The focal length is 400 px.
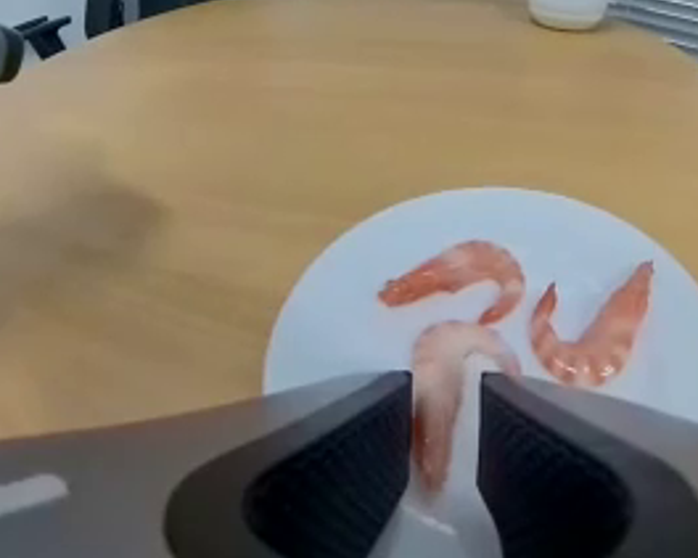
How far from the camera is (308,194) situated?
0.694 ft

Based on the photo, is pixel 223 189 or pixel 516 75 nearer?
pixel 223 189

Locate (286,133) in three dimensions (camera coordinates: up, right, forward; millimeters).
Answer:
(96, -45, 261)

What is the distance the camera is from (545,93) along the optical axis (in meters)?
0.252

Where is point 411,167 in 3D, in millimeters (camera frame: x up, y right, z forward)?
(61, 33, 213)

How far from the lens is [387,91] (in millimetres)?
287

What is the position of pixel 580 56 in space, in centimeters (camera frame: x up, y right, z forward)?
(20.8, 21.7, 29.6)

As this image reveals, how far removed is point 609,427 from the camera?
71 millimetres

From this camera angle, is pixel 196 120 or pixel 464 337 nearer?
pixel 464 337

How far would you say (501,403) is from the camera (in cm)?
9.7

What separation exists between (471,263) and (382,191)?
72mm

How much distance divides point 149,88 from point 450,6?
410 millimetres

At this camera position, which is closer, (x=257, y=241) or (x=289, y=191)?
(x=257, y=241)

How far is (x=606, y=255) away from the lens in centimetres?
13.8

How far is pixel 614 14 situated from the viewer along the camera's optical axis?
1.476 ft

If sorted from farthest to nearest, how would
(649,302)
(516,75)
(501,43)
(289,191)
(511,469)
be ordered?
(501,43)
(516,75)
(289,191)
(649,302)
(511,469)

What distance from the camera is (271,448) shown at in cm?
7.7

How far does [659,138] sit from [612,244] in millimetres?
129

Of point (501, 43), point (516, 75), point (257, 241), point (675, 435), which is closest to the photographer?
point (675, 435)

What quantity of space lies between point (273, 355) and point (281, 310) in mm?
18

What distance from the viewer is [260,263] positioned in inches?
7.26

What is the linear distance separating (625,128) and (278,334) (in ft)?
0.792

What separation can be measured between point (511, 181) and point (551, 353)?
10.5cm
